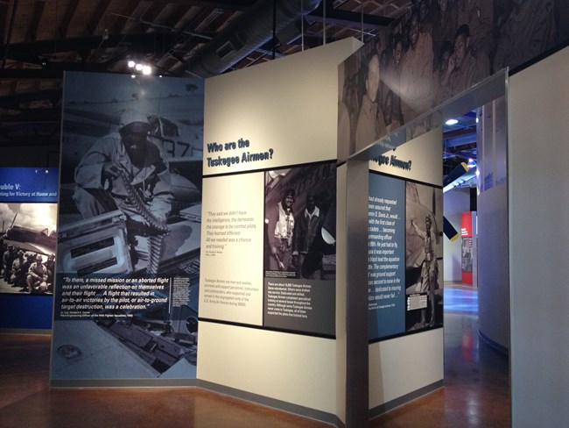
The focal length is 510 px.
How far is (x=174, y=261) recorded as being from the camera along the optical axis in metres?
6.13

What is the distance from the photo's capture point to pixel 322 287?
4.95m

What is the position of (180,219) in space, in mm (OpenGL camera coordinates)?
(-1254, -69, -6152)

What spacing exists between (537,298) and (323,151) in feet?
9.84

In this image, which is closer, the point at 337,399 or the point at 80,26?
the point at 337,399

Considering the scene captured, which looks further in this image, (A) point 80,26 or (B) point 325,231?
(A) point 80,26

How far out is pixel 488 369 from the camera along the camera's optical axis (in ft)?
24.1

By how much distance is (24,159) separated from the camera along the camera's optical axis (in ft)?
48.7

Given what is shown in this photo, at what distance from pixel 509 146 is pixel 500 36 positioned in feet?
1.90

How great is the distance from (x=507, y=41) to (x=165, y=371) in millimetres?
5095

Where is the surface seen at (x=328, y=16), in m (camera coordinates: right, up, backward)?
(0.61, 2.72, -7.00)

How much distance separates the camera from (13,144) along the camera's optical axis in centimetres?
1470

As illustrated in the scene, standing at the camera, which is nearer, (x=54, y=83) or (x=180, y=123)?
(x=180, y=123)

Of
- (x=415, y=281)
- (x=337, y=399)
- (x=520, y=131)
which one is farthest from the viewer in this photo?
(x=415, y=281)

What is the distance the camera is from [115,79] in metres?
6.27

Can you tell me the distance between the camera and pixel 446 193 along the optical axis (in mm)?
24312

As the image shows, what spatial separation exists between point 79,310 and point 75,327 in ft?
0.68

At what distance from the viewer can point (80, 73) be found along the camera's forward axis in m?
6.27

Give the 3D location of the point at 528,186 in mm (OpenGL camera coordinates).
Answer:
(1138, 129, -2375)

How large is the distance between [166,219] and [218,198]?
2.34 ft

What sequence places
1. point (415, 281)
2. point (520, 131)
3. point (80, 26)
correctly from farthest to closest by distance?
point (80, 26) → point (415, 281) → point (520, 131)

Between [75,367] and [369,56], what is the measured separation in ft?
15.7

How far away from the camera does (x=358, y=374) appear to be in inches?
180
